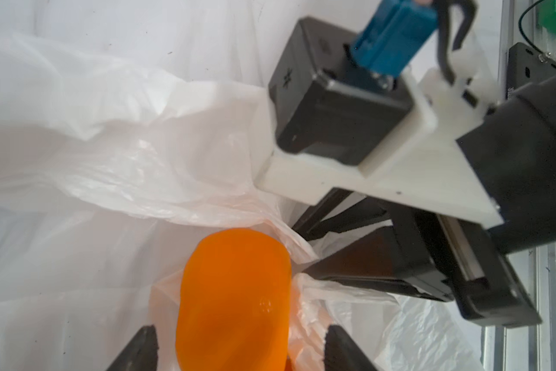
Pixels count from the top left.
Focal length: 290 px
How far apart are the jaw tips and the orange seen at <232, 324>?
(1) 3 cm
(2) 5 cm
1
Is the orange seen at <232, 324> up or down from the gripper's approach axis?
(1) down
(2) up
1
